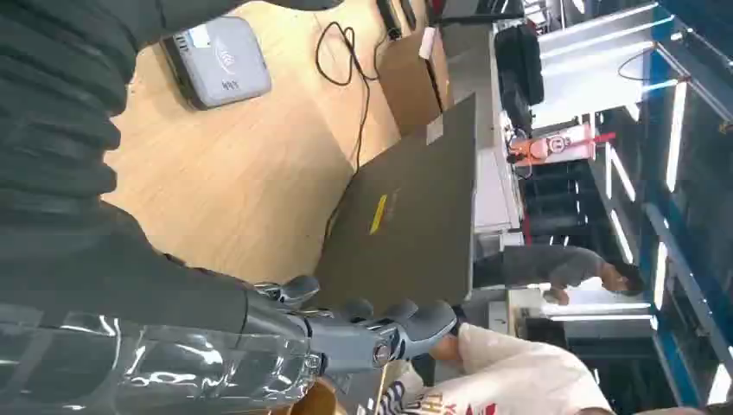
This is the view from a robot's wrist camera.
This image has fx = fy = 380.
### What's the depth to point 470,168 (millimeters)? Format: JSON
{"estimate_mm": 410}

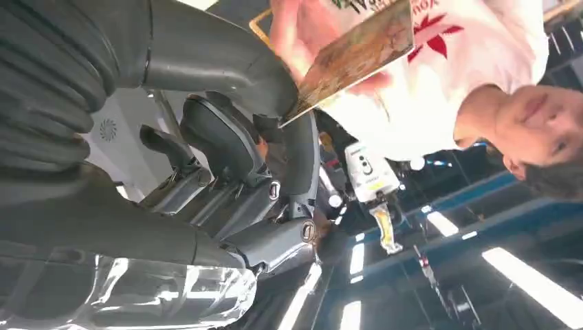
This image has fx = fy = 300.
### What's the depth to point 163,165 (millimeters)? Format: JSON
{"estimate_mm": 1250}

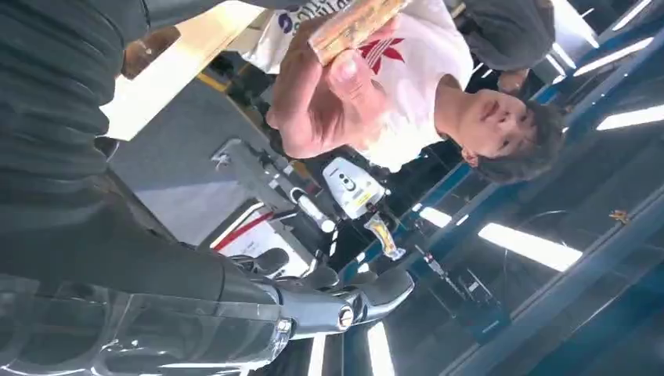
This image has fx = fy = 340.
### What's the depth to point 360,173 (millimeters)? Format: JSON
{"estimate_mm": 2138}

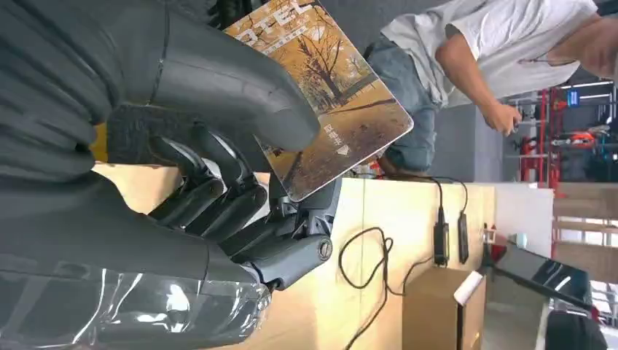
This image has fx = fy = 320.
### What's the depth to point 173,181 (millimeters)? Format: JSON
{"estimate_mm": 298}

